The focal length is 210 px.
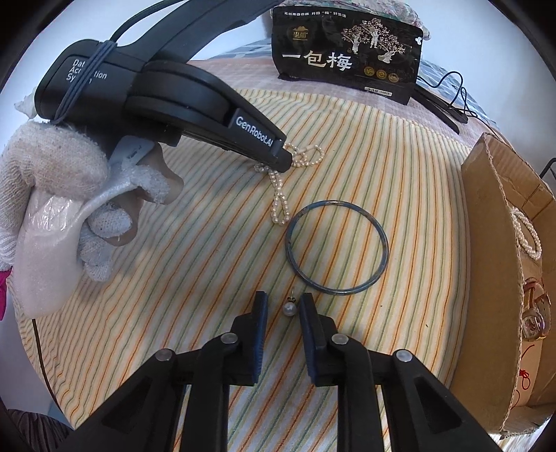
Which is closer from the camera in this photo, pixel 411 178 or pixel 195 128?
pixel 195 128

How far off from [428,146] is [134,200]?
0.289m

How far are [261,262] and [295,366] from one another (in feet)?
0.222

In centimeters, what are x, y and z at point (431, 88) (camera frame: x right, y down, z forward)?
(42.3, -42.9, 36.3)

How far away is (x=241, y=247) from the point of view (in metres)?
0.142

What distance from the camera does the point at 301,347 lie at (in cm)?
11.1

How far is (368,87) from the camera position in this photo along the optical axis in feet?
0.829

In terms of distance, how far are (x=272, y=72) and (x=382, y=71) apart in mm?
206

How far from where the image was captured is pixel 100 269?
0.280 ft

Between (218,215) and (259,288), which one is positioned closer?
(259,288)

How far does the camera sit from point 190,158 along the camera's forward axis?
19.0cm

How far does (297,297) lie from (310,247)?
0.034m

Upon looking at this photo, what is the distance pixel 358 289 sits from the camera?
12.3 centimetres

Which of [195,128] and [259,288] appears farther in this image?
[259,288]

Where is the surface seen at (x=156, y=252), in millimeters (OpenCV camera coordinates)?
(-93, 8, 143)

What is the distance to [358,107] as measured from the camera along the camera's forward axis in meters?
0.225

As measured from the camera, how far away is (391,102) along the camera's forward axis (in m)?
0.250

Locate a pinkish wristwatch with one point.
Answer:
(536, 313)
